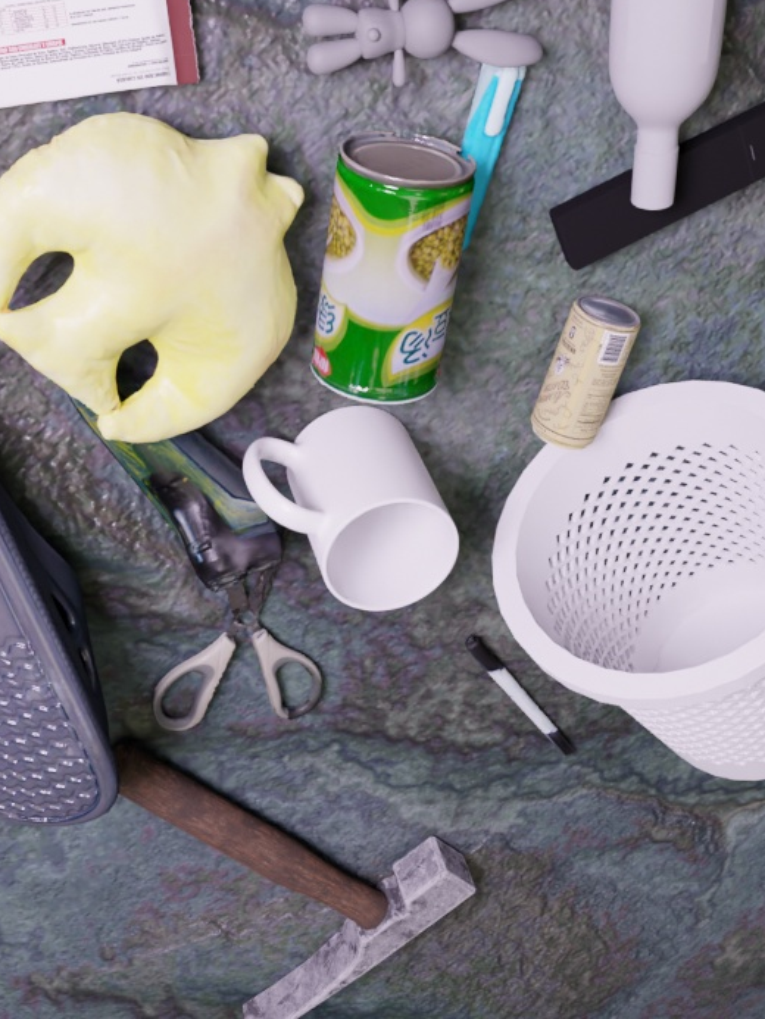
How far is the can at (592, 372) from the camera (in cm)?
75.0
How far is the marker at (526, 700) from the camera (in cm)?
91.5
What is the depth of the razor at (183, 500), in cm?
71.1
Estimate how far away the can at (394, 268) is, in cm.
66.6
